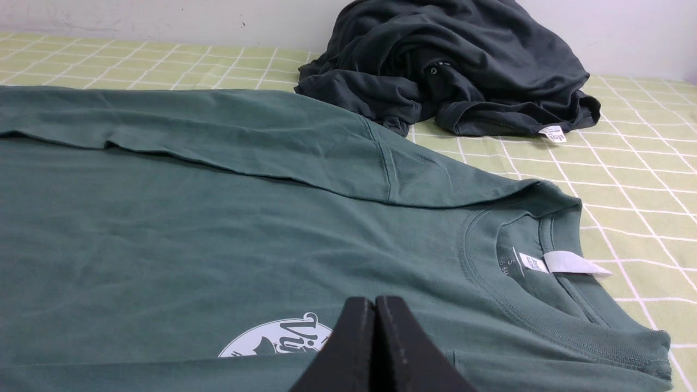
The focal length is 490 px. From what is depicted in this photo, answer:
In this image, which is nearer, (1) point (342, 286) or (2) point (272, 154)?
(1) point (342, 286)

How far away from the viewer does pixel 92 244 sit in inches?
14.42

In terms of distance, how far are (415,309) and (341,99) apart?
0.27 metres

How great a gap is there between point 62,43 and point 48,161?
350mm

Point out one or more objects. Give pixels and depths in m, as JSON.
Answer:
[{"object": "collar", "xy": [523, 256], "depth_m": 0.394}, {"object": "logo", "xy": [272, 343], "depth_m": 0.305}]

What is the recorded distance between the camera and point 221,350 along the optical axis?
29.8 centimetres

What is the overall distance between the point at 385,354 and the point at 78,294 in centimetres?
30.0

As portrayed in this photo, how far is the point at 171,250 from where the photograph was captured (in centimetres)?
36.6

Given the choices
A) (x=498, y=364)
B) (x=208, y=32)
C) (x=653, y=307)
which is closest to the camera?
(x=498, y=364)

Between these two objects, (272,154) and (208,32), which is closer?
(272,154)

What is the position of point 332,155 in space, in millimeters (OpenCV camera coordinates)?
(-27, -51, 502)

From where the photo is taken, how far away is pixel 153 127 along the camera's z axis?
49.4cm

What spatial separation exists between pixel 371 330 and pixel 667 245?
41.5 centimetres

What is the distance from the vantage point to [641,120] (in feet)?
2.12

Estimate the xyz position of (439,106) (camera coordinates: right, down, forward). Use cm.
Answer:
(9.3, -11.5, 57.3)

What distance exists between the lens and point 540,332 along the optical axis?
12.99 inches

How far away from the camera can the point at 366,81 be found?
0.54 meters

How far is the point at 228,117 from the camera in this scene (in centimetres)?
49.9
